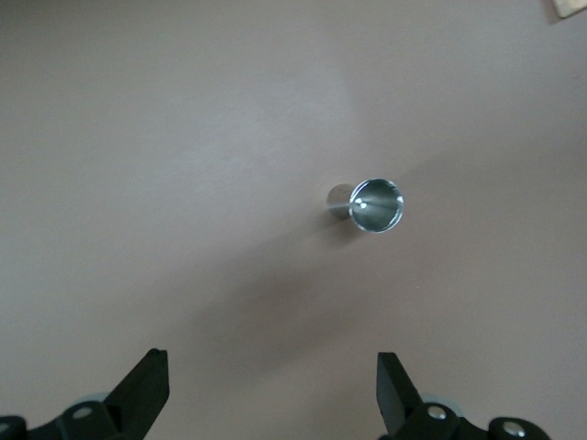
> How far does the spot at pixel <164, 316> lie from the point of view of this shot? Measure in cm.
39.3 cm
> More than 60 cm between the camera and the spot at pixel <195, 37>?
no
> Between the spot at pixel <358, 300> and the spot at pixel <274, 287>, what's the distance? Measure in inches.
4.0 in
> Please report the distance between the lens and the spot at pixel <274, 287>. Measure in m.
0.408 m
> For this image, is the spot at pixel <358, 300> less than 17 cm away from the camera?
no
